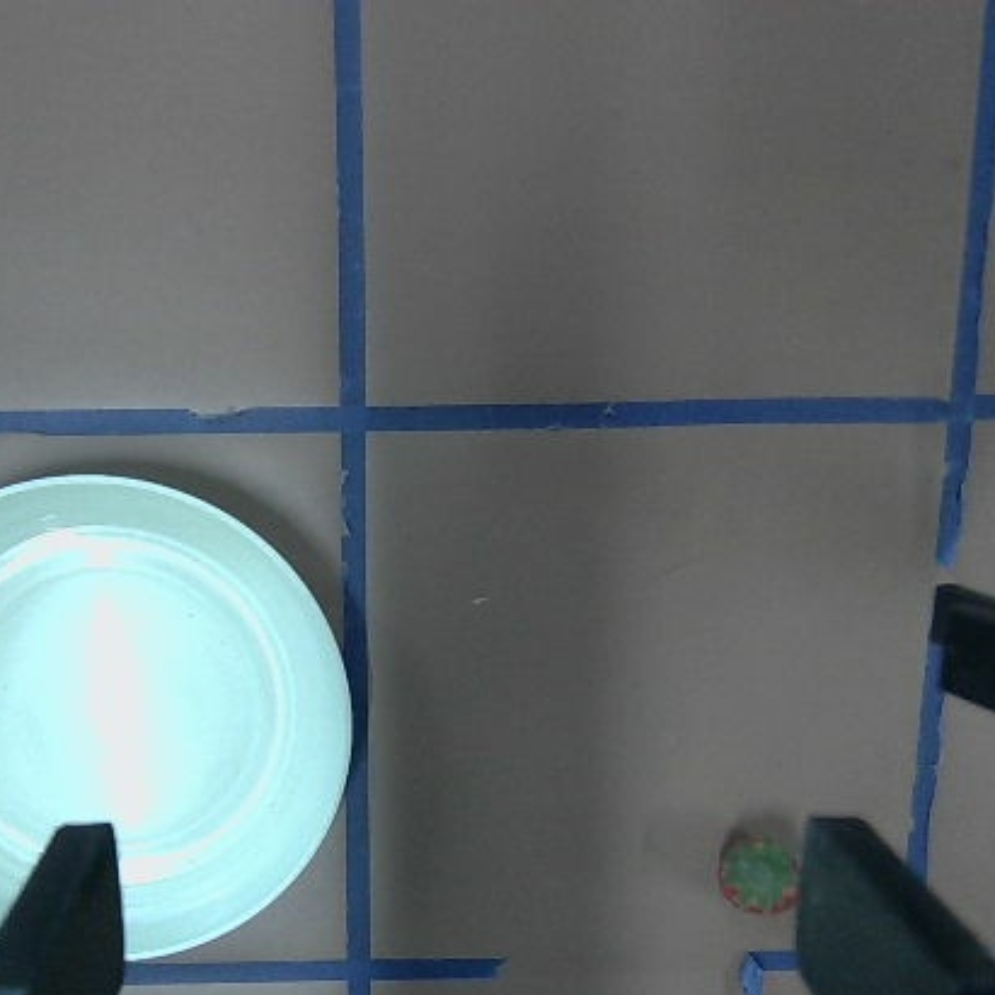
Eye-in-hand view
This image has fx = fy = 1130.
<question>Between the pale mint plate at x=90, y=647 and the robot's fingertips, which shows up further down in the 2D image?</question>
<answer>the robot's fingertips</answer>
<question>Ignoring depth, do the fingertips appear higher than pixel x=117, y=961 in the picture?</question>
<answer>yes</answer>
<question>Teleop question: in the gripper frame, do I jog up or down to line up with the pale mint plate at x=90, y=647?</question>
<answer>down</answer>
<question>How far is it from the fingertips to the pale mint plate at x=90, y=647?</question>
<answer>approx. 319 mm</answer>
